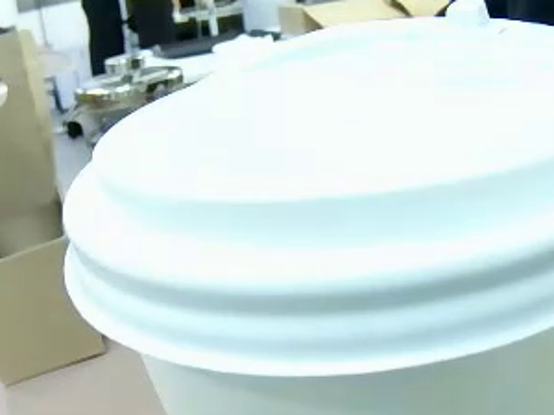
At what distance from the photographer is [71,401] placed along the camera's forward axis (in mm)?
417

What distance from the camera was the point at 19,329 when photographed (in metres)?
0.437

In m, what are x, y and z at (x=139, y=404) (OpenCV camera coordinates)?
(-0.089, 0.122, 0.405)

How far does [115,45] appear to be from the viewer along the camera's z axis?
4554 millimetres

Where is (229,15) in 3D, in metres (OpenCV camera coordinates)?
(-0.397, -1.509, 5.174)

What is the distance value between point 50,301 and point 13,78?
16.4cm

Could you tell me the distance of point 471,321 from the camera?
0.062 m

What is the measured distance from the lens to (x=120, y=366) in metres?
0.450

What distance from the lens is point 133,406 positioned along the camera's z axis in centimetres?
40.3

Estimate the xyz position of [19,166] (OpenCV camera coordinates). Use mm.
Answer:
(-200, -31, 495)

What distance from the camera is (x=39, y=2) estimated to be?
19.265 feet

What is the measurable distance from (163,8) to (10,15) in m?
2.560

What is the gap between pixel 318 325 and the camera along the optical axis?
65mm

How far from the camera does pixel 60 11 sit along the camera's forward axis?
596.2cm
